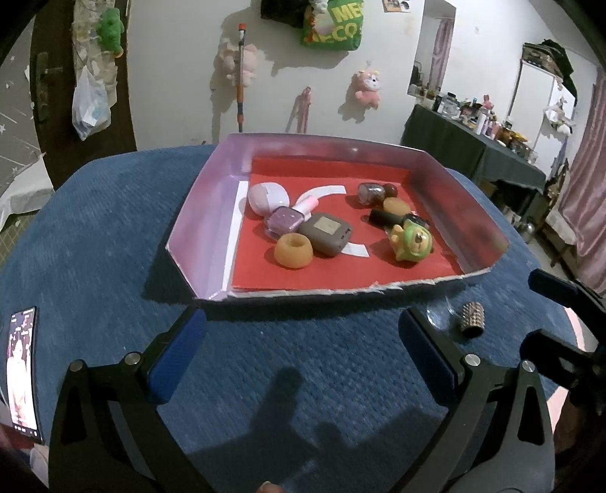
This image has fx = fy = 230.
What is the direct line distance between the dark table at pixel (473,151) and the pink-walled tray at pixel (212,178)? (in m)
1.183

Looking at this photo, what's the depth of the dark table at pixel (473,151)? (in m)
0.847

What's the range from the camera to the purple bottle at pixel (286,221)? (in m)
0.218

How much distance separates the camera from the green bear toy at pixel (412,241)? (in m)
0.203

I want to know how far the studded metal cap at pixel (472,319) is from pixel (179,252). (in m)
0.233

